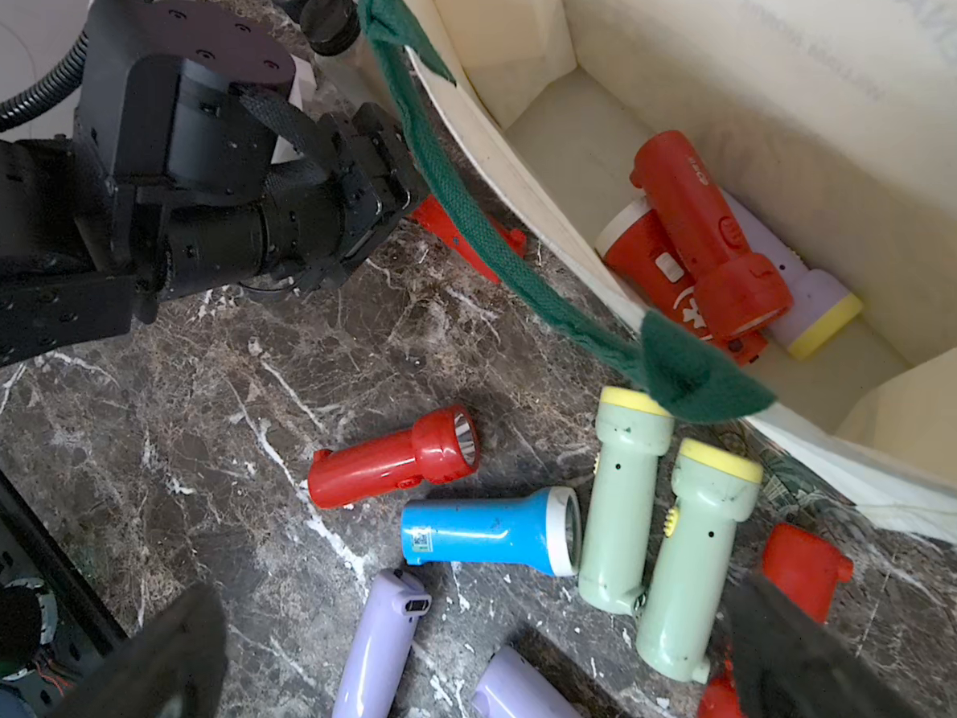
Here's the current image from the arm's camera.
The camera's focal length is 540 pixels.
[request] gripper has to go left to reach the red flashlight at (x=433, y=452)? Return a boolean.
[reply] true
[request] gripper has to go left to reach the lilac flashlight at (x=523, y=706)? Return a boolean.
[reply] false
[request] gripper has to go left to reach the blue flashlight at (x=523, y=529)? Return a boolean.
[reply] false
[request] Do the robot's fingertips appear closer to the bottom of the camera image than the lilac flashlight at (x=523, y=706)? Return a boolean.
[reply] false
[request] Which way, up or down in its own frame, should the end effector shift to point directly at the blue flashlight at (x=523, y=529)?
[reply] down
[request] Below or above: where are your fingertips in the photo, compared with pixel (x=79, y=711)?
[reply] above
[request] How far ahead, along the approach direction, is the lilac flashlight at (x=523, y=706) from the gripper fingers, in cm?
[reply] about 12.0 centimetres
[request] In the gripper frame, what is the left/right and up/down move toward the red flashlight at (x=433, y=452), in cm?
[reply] left: 3.0 centimetres, then down: 15.0 centimetres
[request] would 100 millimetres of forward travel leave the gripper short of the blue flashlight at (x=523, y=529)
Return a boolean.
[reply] true
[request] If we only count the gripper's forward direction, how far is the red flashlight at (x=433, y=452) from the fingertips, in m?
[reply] about 0.211 metres
